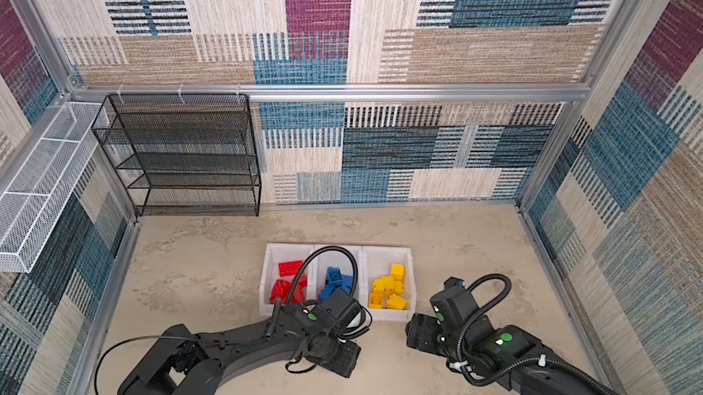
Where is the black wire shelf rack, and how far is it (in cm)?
(176, 154), 111.8 cm
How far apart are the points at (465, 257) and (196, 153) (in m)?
0.786
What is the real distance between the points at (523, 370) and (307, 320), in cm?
31.0
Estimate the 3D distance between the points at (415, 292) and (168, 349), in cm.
61.5
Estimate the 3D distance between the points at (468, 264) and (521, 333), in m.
0.540
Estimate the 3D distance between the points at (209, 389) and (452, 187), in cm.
99.0
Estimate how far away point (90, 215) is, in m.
1.043
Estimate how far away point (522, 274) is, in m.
1.070
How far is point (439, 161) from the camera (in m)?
1.166
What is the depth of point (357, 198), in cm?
125.4
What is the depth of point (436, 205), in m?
1.249
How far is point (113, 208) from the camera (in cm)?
117.7
